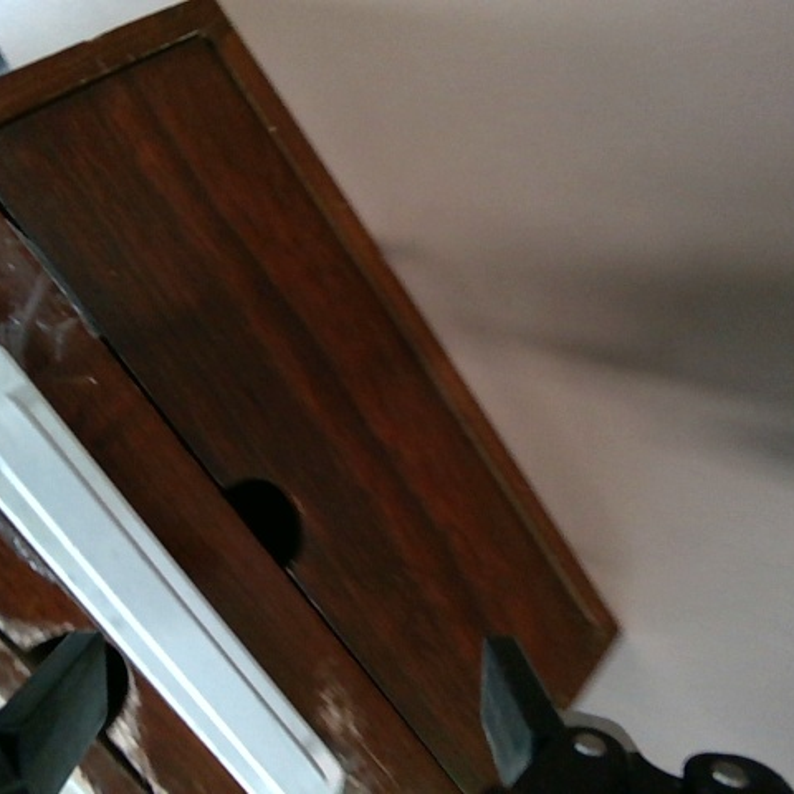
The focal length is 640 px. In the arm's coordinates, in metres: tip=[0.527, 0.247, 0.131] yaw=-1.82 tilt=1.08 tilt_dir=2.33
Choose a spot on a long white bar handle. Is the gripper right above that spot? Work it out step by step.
Long white bar handle: at (119, 573)
Where the gripper would land: (594, 300)
Gap right in the image ≈ -0.055 m
Gap up in the image ≈ -0.032 m
Image right, in the arm's axes = (cos(yaw), sin(yaw)) = (cos(-1.82), sin(-1.82)) = (-0.247, -0.969)
Image up, in the arm's axes = (-sin(yaw), cos(yaw)) = (0.969, -0.247)
Move = gap right × image right + gap up × image up = -0.055 × (-0.247, -0.969) + (-0.032) × (0.969, -0.247) = (-0.017, 0.061) m
New position = tip + move = (0.527, 0.247) + (-0.017, 0.061) = (0.510, 0.308) m
Length of the move = √((-0.017)² + 0.061²) = 0.063 m
Lined up (within 0.02 m)? 0.063 ≥ 0.02, so no
